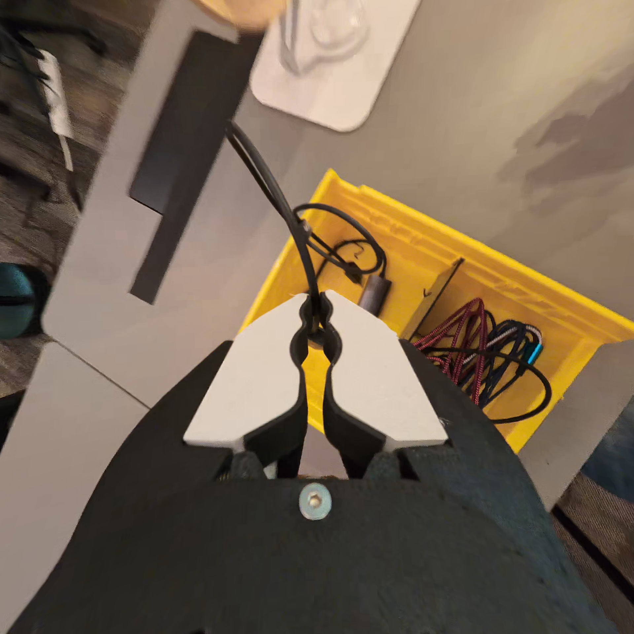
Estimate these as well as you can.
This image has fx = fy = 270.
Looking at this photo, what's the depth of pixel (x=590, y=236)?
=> 288 millimetres.
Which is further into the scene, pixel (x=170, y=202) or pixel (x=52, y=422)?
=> Pixel (x=52, y=422).
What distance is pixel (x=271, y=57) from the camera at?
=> 349 millimetres.
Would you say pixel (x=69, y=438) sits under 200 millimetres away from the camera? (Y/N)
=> N.
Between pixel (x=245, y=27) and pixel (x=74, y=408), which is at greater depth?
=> Pixel (x=74, y=408).
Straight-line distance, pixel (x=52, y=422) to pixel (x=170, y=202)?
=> 432 millimetres.
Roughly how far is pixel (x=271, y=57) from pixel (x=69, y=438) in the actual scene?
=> 663 millimetres.
